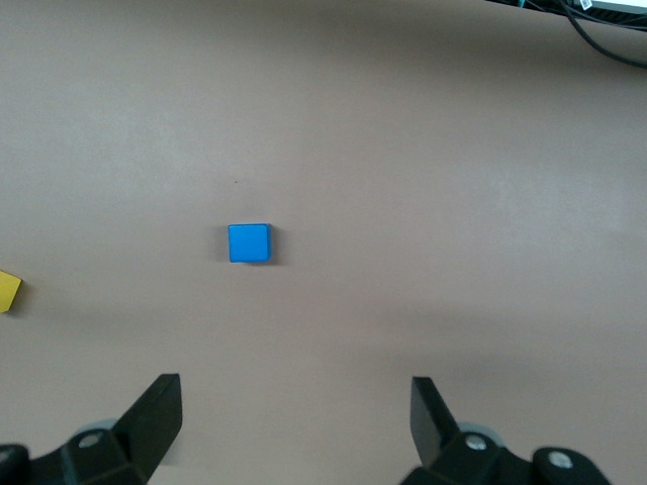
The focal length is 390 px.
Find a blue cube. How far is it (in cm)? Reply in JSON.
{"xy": [249, 244], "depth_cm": 50.7}
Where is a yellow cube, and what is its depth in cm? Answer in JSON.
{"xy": [8, 291], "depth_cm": 53.2}
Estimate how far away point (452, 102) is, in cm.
55.4
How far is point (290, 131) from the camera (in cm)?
54.8
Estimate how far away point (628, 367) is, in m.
0.60
